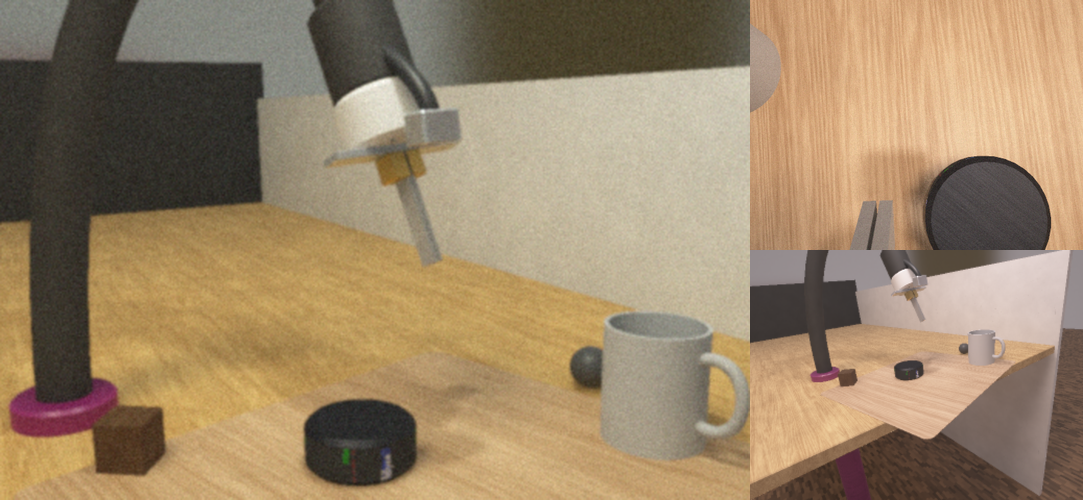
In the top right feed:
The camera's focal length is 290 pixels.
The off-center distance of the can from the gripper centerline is 0.060 metres right.
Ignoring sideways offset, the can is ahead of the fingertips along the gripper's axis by 0.096 metres.
